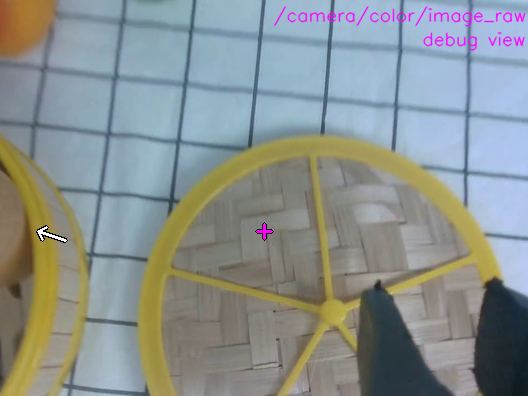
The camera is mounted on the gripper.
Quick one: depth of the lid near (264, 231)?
The lid near (264, 231) sits about 30.8 centimetres away.
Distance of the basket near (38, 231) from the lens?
The basket near (38, 231) sits about 26.5 centimetres away.
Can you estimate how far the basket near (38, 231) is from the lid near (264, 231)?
Roughly 12.9 centimetres.
